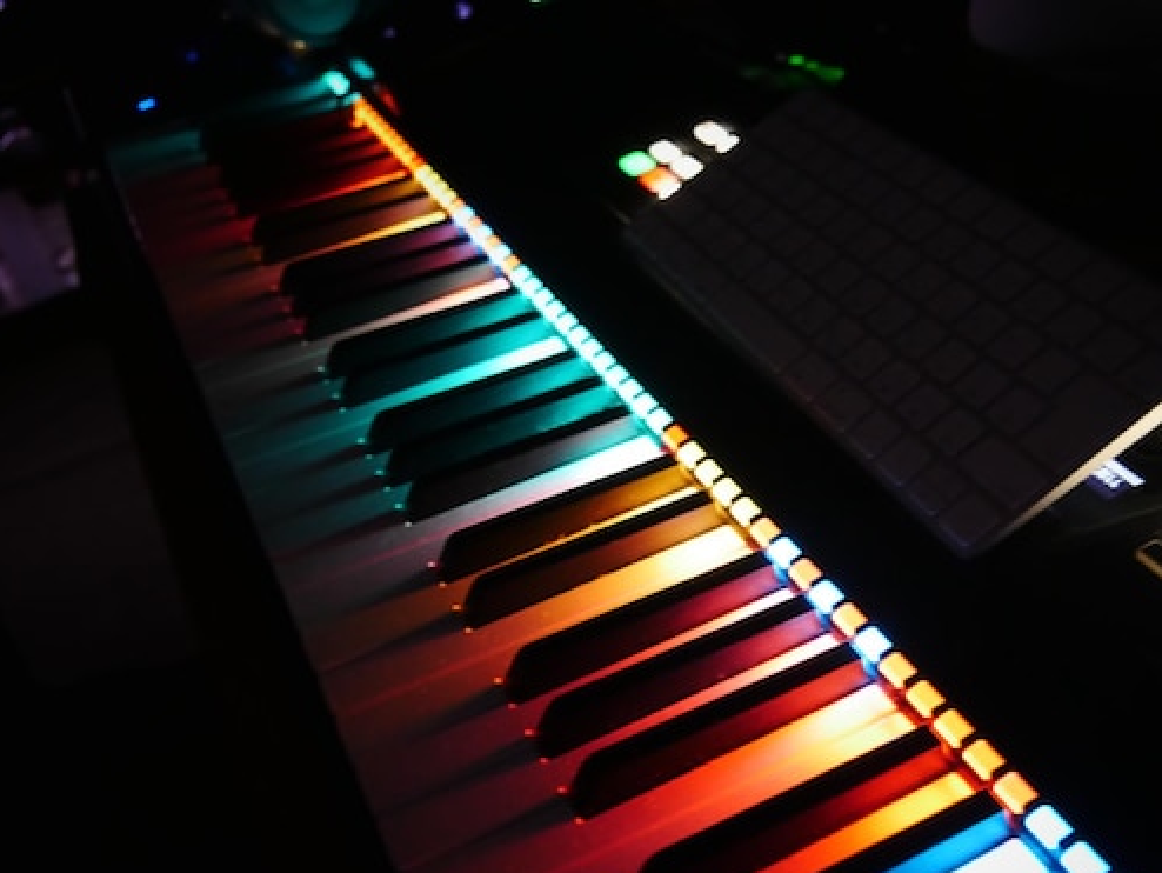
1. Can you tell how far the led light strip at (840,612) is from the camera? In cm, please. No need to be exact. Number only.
50
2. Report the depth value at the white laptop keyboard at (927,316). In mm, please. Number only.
530
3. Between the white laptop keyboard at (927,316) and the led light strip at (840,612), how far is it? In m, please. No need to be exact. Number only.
0.10
